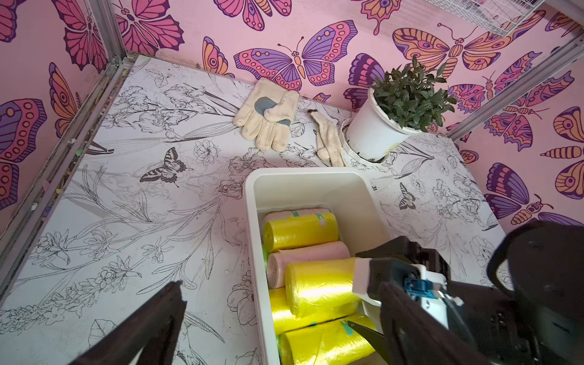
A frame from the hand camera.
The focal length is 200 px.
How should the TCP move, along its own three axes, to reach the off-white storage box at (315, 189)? Right 2.3 inches / down 3.5 inches / forward 9.8 inches.
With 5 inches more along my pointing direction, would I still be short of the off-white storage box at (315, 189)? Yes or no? Yes.
